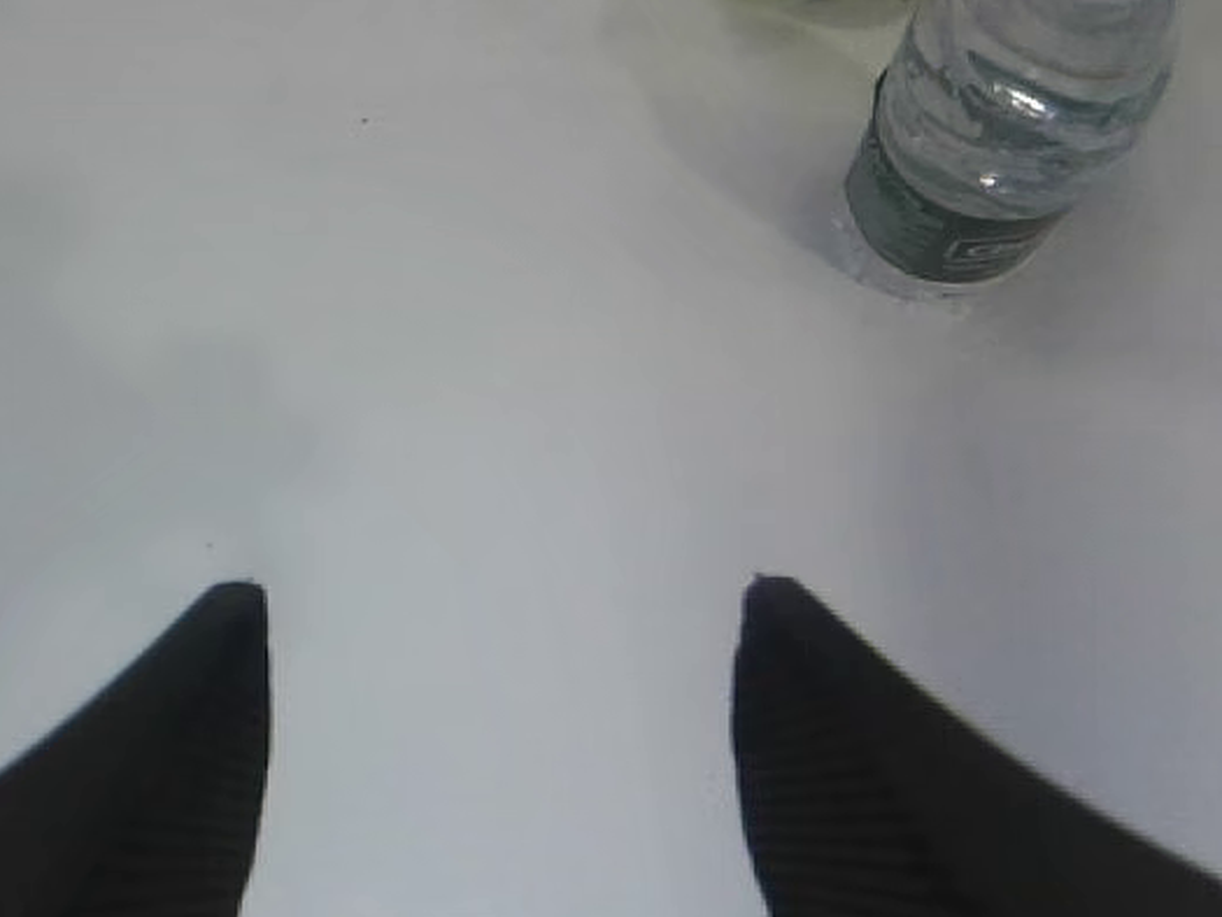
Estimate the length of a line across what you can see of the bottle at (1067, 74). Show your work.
True size ≈ 5.5 cm
Opposite edges: (926, 1), (1148, 116)
Size in the image = √((1148 − 926)² + (116 − 1)²) = 250 px
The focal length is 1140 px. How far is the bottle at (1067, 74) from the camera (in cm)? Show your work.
Depth = focal length × true size ÷ size in the image = 1140 × 5.5 ÷ 250 = 25.1 cm
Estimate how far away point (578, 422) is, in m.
0.38
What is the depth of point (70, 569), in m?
0.40
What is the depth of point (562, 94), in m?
0.41
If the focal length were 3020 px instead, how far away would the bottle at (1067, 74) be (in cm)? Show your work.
Depth = focal length × true size ÷ size in the image = 3020 × 5.5 ÷ 250 = 66.4 cm
